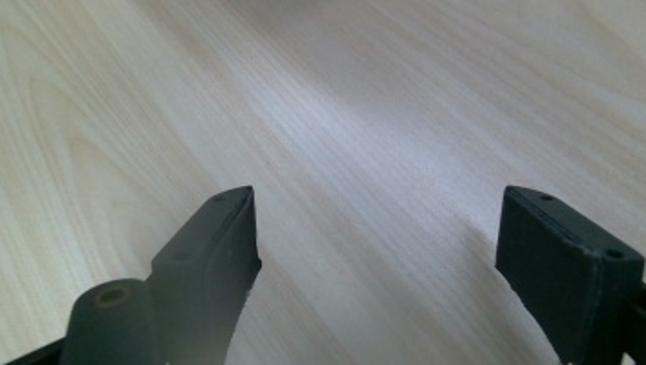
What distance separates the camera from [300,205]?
14.0 centimetres

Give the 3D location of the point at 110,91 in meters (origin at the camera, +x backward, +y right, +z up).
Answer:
(-0.174, -0.091, 0.039)

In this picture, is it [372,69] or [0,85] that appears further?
[0,85]

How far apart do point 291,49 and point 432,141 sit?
0.226ft

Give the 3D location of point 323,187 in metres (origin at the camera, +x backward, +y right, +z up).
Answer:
(-0.141, 0.000, -0.002)

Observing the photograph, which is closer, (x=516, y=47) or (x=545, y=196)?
(x=545, y=196)

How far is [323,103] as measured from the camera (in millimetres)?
150

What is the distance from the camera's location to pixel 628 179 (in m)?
0.119

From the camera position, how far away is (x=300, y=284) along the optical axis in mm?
132

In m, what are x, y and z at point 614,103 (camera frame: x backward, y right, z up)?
(-0.126, 0.098, 0.026)

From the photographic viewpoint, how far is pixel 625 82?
0.128 meters

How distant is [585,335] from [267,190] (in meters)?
0.106

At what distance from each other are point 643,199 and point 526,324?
0.054 m

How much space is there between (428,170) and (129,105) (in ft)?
0.415

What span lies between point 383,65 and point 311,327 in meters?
0.098

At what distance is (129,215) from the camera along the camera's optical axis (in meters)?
0.154

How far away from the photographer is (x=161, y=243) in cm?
14.8

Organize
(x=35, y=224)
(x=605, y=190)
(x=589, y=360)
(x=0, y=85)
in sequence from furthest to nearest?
(x=0, y=85) > (x=35, y=224) > (x=605, y=190) > (x=589, y=360)

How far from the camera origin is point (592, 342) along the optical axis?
0.216ft

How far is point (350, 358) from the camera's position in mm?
122

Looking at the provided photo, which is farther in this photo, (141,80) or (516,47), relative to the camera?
(141,80)

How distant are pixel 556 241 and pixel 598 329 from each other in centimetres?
1.6

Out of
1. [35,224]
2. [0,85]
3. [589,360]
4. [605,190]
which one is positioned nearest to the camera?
[589,360]
